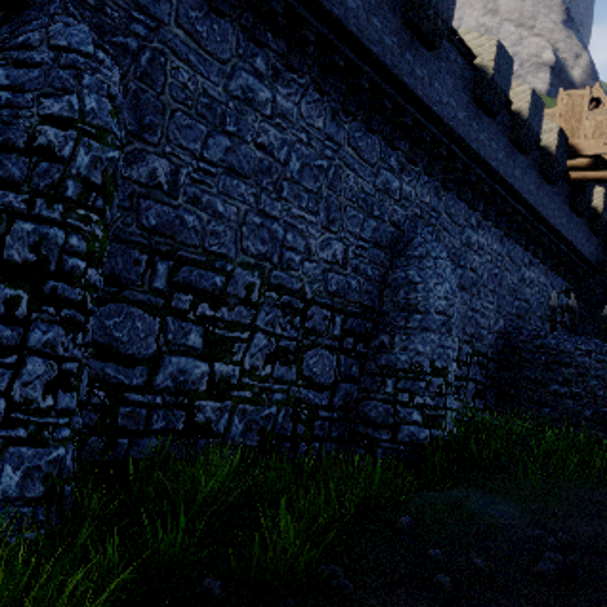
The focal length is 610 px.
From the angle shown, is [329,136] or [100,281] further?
[329,136]

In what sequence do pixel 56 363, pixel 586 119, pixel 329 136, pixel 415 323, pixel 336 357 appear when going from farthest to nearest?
1. pixel 586 119
2. pixel 415 323
3. pixel 336 357
4. pixel 329 136
5. pixel 56 363

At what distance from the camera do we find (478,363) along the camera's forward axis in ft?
64.6

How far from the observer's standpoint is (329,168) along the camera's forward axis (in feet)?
41.1

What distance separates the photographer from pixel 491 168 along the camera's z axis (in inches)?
702

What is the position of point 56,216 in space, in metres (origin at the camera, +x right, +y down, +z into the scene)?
(-2.68, -0.95, 6.48)

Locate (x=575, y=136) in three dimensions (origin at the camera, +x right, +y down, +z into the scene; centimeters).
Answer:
(982, -608, 2170)

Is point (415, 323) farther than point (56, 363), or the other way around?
point (415, 323)

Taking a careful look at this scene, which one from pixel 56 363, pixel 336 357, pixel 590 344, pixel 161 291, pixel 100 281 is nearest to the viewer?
pixel 56 363

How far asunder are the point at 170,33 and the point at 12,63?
9.75 ft

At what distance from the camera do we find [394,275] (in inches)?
583

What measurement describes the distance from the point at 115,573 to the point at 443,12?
1300 centimetres

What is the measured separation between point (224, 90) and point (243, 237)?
2.58 metres

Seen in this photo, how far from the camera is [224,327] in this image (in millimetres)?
10727

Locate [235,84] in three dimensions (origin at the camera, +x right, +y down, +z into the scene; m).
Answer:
(-1.18, -3.80, 10.16)

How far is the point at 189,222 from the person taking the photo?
386 inches

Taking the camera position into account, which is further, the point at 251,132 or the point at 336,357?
the point at 336,357

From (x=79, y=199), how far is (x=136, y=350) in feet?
10.6

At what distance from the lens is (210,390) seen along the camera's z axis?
10.7m

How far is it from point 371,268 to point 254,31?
614 cm

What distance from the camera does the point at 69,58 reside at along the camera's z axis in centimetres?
684

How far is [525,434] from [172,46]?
1296cm

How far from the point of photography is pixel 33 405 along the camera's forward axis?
20.8 feet
